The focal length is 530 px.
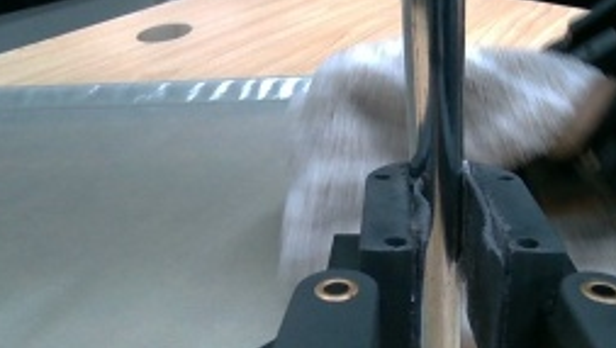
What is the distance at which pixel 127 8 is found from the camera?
1.74 meters

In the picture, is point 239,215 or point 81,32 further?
point 81,32

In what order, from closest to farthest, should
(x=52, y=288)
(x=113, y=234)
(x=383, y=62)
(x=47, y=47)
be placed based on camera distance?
(x=383, y=62)
(x=52, y=288)
(x=113, y=234)
(x=47, y=47)

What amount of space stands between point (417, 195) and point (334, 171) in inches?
3.47

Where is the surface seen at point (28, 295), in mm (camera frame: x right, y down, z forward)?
(-119, 53, 248)

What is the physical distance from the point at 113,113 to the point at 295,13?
0.22 m

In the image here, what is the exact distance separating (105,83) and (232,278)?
24.8cm

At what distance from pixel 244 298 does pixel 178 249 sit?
0.161 ft

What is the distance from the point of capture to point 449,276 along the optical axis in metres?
0.10

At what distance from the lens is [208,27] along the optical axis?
0.52 meters

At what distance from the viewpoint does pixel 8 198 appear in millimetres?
316

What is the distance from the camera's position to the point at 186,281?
0.24m

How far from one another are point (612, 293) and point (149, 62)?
0.44 meters

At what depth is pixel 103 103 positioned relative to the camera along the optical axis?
0.40 metres

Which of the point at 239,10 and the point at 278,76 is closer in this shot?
the point at 278,76

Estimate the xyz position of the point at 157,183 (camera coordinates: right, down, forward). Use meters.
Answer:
(-0.082, 0.005, 0.308)

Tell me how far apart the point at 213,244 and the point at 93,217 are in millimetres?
72

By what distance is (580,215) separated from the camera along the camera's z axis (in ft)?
0.57

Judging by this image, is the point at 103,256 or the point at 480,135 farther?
the point at 103,256

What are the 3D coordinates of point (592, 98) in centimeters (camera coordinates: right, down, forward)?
(8.8, -2.3, 15.2)

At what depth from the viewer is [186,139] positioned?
0.34 m

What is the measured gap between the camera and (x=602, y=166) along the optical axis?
155mm

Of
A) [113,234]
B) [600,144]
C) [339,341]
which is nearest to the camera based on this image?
[339,341]
